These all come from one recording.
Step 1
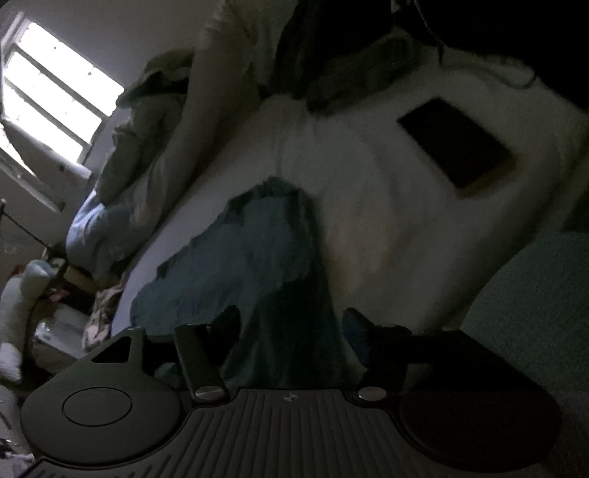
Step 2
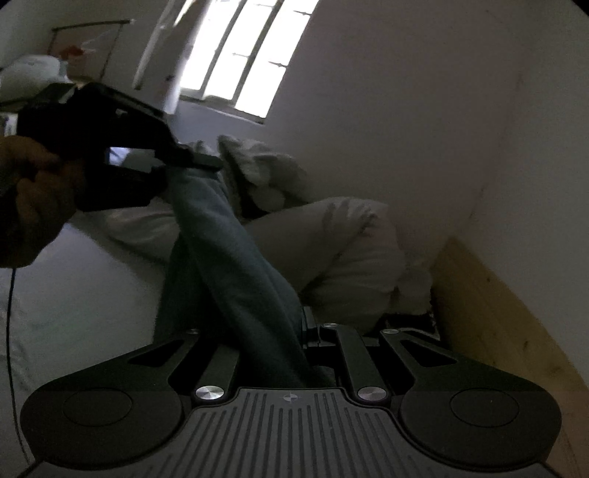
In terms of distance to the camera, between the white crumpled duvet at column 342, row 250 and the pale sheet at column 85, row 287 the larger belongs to the white crumpled duvet.
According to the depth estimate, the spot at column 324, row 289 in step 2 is 86 cm from the camera.
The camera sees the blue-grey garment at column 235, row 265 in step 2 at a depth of 10 cm.
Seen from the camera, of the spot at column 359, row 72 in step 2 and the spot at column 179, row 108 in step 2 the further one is the spot at column 179, row 108 in step 2.
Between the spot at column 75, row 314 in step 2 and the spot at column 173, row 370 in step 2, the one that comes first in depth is the spot at column 173, row 370 in step 2.
